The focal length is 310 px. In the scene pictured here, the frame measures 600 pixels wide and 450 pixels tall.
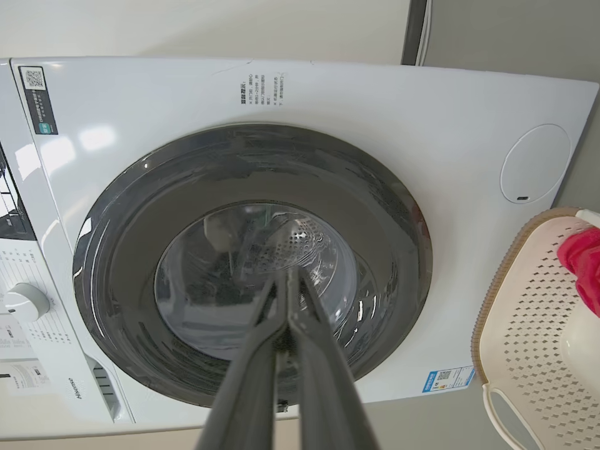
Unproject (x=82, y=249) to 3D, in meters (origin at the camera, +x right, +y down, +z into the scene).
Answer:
(-0.271, 0.030, 0.367)

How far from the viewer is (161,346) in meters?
0.462

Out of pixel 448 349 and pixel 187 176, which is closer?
pixel 187 176

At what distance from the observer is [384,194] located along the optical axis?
0.422 metres

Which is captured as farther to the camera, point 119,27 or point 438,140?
point 119,27

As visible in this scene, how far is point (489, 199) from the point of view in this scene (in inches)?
20.14

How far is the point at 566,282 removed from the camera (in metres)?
0.452

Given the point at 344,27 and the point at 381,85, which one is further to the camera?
the point at 344,27

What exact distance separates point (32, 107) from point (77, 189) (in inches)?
4.18

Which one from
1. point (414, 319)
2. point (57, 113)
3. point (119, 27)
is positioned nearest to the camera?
point (57, 113)

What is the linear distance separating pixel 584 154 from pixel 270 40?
29.46 inches

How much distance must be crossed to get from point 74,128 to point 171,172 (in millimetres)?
139

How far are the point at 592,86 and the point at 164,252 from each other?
65.0 centimetres

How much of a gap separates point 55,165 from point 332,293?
43.9cm

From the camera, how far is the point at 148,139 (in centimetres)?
37.5

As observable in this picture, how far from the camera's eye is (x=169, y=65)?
34.9cm

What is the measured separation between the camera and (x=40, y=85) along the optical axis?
0.354 metres

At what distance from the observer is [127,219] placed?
0.367 metres

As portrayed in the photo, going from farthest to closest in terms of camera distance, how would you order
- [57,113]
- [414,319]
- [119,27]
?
1. [119,27]
2. [414,319]
3. [57,113]

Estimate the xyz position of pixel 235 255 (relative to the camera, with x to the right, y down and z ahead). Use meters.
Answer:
(-0.104, 0.051, 0.494)

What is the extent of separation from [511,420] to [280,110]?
557 mm

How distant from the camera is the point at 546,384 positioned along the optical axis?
0.457 metres

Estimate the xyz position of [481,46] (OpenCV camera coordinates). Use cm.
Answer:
(39.6, -38.9, 70.5)
